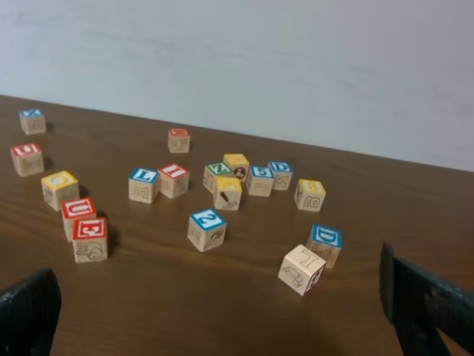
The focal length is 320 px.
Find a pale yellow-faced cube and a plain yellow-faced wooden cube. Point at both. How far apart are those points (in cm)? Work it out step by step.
Pale yellow-faced cube: at (61, 191), depth ~ 35.6 cm
Plain yellow-faced wooden cube: at (228, 189), depth ~ 39.6 cm
Offset in the image plane ~ 18.7 cm
Depth offset = 39.6 - 35.6 = 4.0 cm
Total distance = sqrt(offset in the image plane**2 + depth offset**2) = sqrt(18.7**2 + 4.0**2) = 19.1 cm
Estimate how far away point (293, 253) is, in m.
0.314
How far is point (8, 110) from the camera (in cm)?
57.6
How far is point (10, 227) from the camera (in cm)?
33.3
